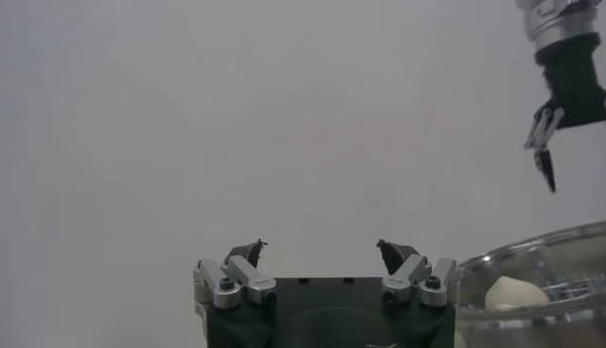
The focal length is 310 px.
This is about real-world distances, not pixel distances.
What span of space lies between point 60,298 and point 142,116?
35.4 cm

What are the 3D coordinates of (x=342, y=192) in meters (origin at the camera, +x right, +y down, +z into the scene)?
(0.078, 0.026, 0.624)

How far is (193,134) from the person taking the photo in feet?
1.950

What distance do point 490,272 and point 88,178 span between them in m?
0.698

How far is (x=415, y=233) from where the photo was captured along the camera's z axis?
648 mm

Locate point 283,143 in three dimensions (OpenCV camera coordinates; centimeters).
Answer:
(-3.9, -7.1, 61.9)

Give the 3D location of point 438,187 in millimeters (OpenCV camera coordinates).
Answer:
(286, 18, 657)

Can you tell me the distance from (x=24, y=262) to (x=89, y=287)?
119 mm

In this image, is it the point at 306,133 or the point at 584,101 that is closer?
the point at 584,101

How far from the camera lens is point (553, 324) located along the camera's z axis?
24.4 cm

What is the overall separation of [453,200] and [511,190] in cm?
14.2

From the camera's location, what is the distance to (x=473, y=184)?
0.669 meters

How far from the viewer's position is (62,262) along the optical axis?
21.56 inches

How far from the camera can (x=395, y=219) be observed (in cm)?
64.2

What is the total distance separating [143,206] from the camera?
56.8cm

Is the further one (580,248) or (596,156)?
(596,156)

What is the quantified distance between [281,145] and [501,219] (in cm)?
50.4

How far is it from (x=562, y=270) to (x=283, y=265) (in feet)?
1.457

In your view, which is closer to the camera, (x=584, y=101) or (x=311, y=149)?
(x=584, y=101)

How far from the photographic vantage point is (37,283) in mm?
544

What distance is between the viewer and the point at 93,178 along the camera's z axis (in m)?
0.562
